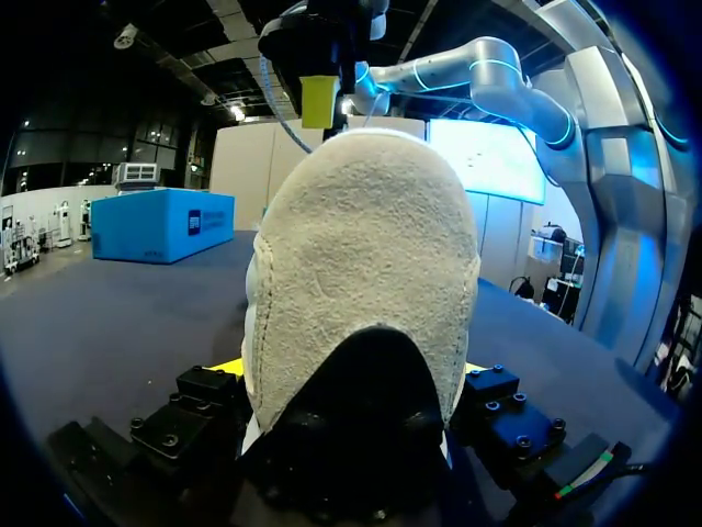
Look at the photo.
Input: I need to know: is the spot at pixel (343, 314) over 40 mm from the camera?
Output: yes
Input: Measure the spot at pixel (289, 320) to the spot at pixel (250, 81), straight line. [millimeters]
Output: 5295 mm
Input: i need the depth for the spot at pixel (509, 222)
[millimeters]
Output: 2076 mm
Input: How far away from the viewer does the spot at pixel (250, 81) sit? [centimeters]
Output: 321.0 cm
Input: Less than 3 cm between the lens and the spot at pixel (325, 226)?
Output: no
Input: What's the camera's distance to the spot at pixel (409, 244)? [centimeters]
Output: 5.8 cm
